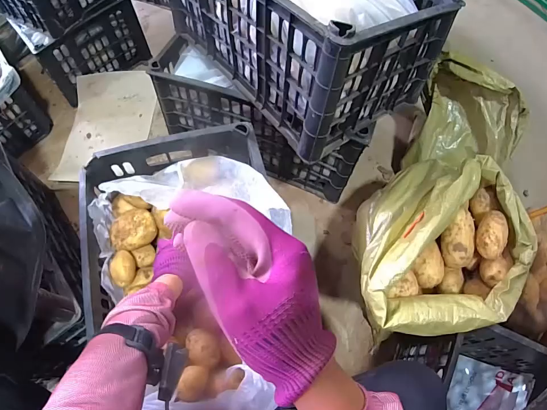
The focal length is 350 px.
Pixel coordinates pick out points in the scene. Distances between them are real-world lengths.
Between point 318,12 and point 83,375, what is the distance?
0.529m

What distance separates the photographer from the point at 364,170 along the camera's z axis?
934mm

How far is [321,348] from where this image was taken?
195 mm

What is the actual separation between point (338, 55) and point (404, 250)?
26.9 centimetres

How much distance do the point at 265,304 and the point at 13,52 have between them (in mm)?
1496

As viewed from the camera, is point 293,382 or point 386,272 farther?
point 386,272

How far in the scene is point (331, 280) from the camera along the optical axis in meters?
0.817

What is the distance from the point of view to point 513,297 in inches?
17.82

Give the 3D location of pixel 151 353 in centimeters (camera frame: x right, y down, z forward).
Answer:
(-13.4, 16.6, 34.9)

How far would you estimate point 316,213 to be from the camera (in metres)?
0.878

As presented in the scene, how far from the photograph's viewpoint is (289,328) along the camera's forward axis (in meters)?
0.188

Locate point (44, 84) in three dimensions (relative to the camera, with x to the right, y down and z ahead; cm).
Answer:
(-82.1, -49.3, 105.2)

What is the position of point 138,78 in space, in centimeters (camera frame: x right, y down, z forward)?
(-40.6, -41.5, 100.1)

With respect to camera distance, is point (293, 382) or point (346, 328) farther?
point (346, 328)

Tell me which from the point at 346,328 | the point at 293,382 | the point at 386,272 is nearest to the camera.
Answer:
the point at 293,382

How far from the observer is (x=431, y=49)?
1.821 ft

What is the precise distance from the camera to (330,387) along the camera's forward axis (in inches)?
8.68

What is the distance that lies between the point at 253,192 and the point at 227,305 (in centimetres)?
40.4

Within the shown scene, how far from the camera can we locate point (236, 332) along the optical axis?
18.7cm

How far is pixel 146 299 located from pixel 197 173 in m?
0.305

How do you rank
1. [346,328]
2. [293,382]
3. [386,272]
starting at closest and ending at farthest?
[293,382], [386,272], [346,328]

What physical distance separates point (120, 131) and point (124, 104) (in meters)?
0.105
